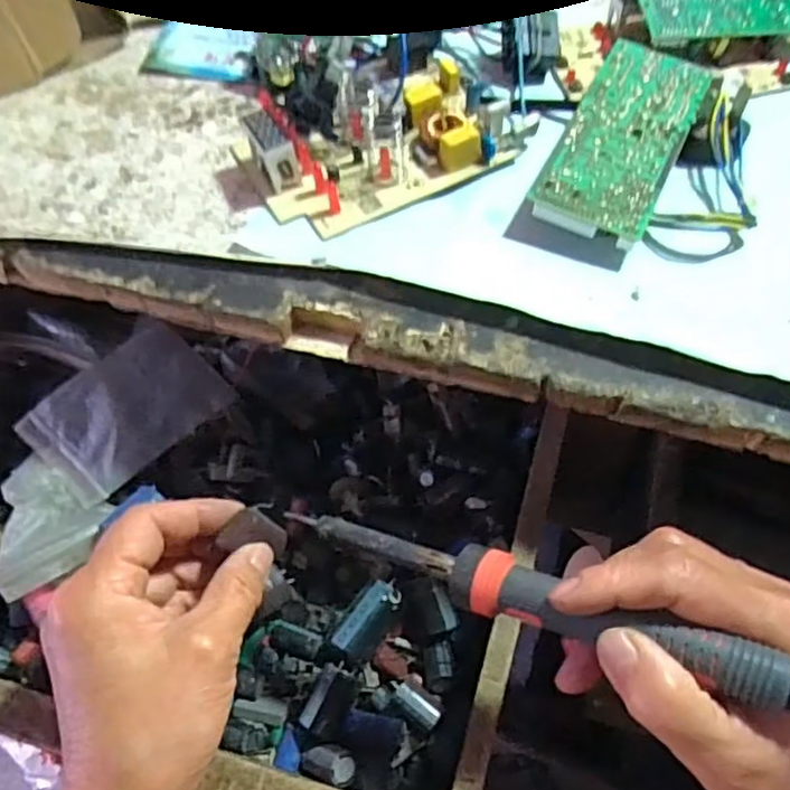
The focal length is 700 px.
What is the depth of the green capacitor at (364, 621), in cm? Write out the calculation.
Opposite edges: (393, 585), (342, 653)
Physical span ≈ 4.4 cm
Apparent span = √((393 − 342)² + (653 − 585)²) = 85 px
Depth = focal length × physical span / apparent span = 700 × 4.4 / 85 = 36.2 cm
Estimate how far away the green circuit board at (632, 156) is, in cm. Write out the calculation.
Opposite edges: (660, 52), (577, 233)
Physical span ≈ 9.9 cm
Apparent span = √((660 − 577)² + (233 − 52)²) = 199 px
Depth = focal length × physical span / apparent span = 700 × 9.9 / 199 = 34.8 cm
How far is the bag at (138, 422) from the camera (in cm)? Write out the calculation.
Opposite edges: (52, 468), (199, 354)
Physical span ≈ 10.7 cm
Apparent span = √((199 − 52)² + (468 − 354)²) = 186 px
Depth = focal length × physical span / apparent span = 700 × 10.7 / 186 = 40.3 cm
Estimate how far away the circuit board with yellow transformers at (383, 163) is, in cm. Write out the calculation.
Opposite edges: (276, 221), (532, 118)
Physical span ≈ 13.7 cm
Apparent span = √((532 − 276)² + (221 − 118)²) = 276 px
Depth = focal length × physical span / apparent span = 700 × 13.7 / 276 = 34.7 cm
